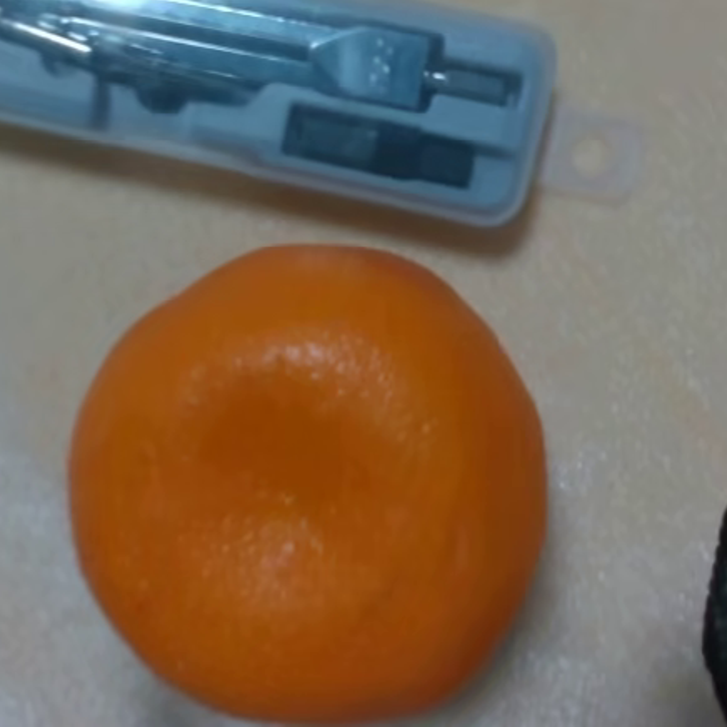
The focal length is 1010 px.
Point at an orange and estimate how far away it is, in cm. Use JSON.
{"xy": [309, 456], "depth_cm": 13.7}
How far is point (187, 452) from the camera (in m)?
0.139
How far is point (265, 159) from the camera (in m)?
0.180
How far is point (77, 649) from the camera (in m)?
0.198
